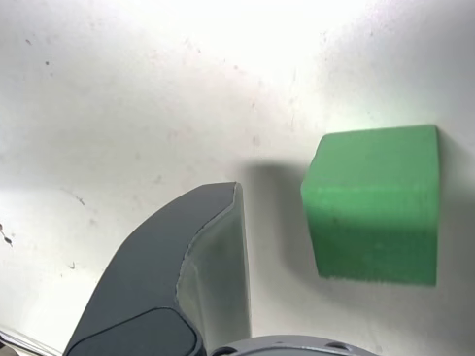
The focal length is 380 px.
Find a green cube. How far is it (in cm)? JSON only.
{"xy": [375, 203], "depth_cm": 10.2}
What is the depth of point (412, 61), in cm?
12.1
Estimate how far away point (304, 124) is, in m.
0.147
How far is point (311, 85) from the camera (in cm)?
13.7
